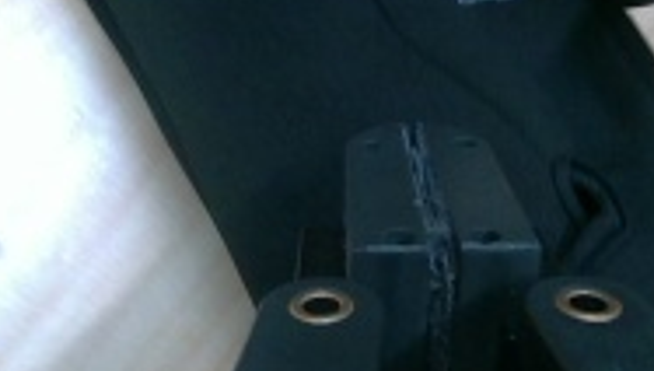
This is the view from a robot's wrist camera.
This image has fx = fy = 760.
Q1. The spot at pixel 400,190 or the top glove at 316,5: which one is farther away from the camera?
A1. top glove at 316,5

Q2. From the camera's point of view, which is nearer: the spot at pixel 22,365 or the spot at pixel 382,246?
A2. spot at pixel 382,246

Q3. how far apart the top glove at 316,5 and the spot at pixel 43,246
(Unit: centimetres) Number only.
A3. 7.0

